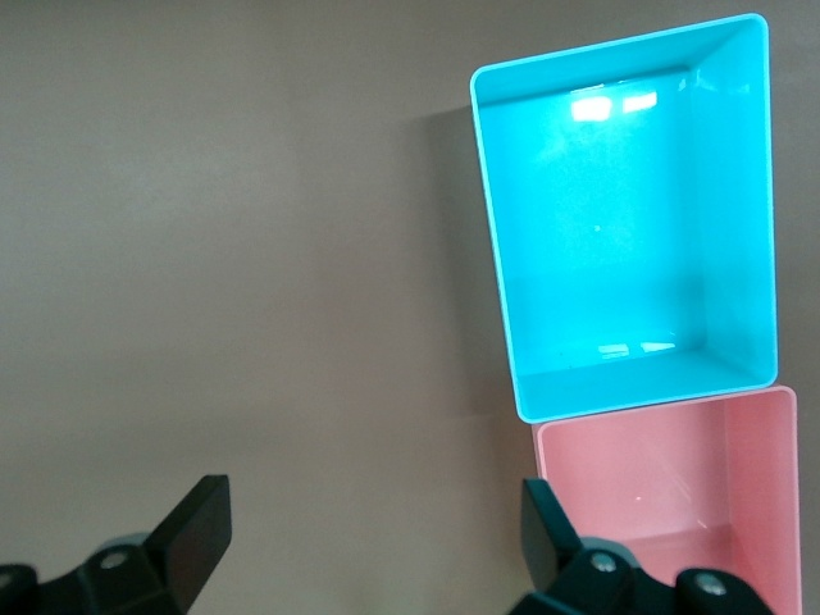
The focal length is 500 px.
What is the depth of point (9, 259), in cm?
55.1
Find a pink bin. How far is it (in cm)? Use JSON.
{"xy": [684, 481], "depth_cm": 57.8}
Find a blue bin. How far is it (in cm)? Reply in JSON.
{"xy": [624, 150], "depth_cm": 51.0}
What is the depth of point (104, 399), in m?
0.58
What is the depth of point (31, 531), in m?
0.62
